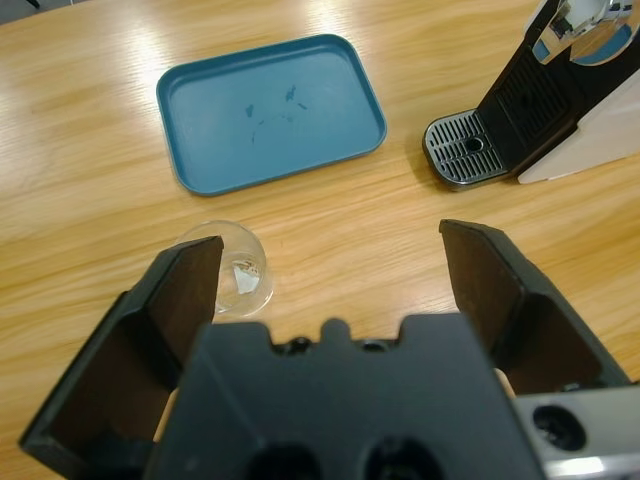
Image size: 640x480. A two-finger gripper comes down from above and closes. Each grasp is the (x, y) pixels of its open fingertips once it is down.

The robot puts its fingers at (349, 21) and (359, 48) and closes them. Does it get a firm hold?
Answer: No

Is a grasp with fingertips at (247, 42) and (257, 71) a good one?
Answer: Yes

